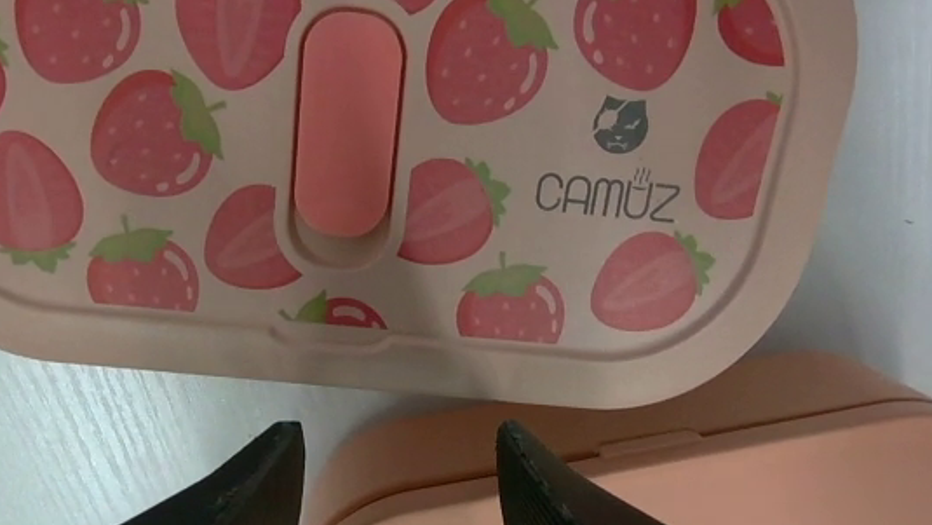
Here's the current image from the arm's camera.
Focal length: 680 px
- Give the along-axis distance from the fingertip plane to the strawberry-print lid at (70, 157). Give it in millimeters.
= 26
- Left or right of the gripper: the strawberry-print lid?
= left
